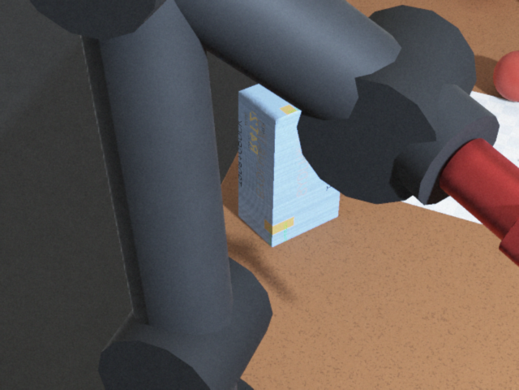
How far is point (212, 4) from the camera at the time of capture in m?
0.594

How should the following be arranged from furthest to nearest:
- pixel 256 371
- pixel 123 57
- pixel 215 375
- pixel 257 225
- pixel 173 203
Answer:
1. pixel 257 225
2. pixel 256 371
3. pixel 215 375
4. pixel 173 203
5. pixel 123 57

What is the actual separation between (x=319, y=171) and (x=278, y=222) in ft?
1.197

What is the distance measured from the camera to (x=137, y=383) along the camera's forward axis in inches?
30.08

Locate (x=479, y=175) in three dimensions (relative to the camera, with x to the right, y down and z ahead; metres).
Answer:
(0.145, -0.013, 0.657)

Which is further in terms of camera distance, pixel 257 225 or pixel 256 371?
pixel 257 225

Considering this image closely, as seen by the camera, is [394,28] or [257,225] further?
[257,225]

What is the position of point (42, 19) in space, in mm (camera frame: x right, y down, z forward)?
(-647, -522, 2979)

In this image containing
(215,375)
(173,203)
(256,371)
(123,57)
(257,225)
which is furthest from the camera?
(257,225)

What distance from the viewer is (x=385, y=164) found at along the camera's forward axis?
68.6 cm

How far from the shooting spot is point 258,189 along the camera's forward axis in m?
1.068

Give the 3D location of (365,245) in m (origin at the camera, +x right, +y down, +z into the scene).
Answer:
(0.116, 0.056, 1.095)

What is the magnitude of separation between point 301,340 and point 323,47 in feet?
1.384

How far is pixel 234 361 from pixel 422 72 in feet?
0.863

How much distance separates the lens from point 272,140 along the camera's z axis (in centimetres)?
100.5

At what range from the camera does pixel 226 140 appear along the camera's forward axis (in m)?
2.512

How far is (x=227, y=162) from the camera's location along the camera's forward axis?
7.996ft

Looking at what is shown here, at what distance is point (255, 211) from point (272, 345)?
0.566ft

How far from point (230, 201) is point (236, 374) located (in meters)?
0.406

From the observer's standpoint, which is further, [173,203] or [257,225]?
[257,225]

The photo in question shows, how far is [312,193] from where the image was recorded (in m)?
1.083

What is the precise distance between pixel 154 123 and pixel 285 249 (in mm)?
480

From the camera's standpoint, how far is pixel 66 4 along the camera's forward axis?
1.880 ft
